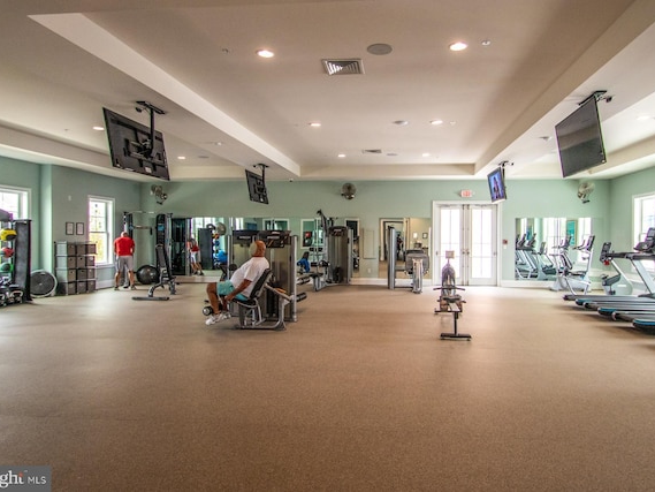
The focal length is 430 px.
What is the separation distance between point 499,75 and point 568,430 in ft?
12.6

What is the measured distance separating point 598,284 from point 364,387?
33.9 feet

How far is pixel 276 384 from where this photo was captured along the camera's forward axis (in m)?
3.86

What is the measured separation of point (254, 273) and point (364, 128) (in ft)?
10.8

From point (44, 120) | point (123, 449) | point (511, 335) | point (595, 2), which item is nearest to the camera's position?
point (123, 449)

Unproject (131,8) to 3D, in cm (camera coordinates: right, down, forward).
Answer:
(-142, -173, 318)

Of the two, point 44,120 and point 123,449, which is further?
point 44,120

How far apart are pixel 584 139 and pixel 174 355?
16.8 feet

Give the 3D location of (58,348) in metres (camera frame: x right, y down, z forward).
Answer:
(-3.17, 1.21, 5.16)

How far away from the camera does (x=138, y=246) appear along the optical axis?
42.5ft

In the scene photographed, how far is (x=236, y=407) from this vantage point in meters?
3.35

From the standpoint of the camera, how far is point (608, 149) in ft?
29.8

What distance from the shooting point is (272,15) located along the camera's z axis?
3671 mm

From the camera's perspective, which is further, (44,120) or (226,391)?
(44,120)

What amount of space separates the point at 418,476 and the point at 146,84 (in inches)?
179

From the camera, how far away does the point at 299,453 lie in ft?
8.64

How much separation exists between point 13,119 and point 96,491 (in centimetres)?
709

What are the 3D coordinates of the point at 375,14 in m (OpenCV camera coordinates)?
(0.41, -1.95, 3.61)

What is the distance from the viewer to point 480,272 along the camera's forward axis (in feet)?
39.1

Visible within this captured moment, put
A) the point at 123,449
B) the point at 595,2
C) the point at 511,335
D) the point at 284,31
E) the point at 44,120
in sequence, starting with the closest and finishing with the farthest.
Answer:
1. the point at 123,449
2. the point at 595,2
3. the point at 284,31
4. the point at 511,335
5. the point at 44,120

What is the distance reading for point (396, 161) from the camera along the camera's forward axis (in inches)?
423

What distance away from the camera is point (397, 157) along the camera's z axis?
33.1ft

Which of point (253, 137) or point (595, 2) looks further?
point (253, 137)
